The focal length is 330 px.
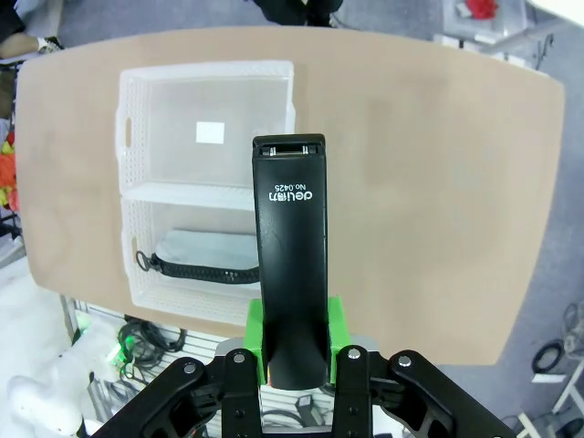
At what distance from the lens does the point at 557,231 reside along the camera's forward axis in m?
1.33

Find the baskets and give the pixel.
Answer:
(205, 210)

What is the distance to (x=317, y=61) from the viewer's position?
1.584 feet

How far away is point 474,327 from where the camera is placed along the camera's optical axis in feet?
1.88

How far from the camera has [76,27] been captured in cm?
130.2

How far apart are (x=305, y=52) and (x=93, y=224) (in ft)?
1.79

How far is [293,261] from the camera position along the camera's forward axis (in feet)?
0.43

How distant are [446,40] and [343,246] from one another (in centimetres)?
113.8

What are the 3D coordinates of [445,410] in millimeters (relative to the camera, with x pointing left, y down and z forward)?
(-50, 61, 89)

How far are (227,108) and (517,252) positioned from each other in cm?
58.5

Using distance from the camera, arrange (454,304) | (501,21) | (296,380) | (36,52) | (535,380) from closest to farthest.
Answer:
1. (296,380)
2. (454,304)
3. (501,21)
4. (36,52)
5. (535,380)

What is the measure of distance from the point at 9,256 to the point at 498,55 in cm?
294.8

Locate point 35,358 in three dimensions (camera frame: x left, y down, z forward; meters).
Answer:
(1.580, 0.816, 1.459)

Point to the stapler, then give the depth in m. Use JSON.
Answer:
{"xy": [290, 265], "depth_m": 0.131}

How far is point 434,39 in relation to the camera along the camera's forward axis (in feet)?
3.78

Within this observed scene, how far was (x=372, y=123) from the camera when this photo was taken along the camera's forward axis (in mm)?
500

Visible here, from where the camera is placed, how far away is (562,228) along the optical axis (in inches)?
51.94

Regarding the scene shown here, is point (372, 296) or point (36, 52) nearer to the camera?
point (372, 296)

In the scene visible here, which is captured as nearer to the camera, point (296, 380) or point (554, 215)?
point (296, 380)
